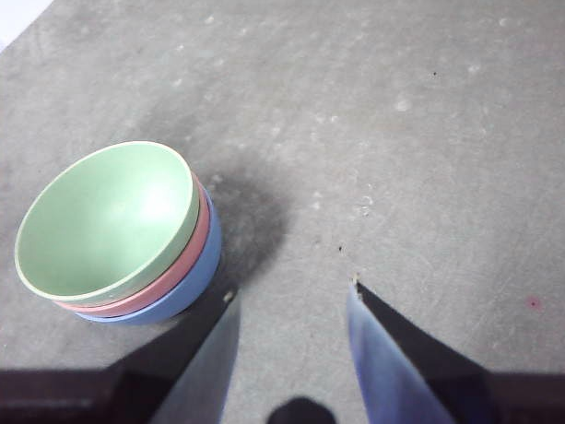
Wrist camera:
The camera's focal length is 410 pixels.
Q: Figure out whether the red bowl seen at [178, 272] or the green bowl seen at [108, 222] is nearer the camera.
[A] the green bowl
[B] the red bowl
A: B
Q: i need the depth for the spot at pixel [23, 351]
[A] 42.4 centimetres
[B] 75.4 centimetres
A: A
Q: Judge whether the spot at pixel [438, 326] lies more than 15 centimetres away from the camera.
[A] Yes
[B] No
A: A
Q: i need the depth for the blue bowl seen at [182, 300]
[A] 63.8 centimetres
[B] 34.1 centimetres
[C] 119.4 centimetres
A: B
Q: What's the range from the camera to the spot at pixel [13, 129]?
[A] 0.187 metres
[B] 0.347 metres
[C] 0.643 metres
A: C
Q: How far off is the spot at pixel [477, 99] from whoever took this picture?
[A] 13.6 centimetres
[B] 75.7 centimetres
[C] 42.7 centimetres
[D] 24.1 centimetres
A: C
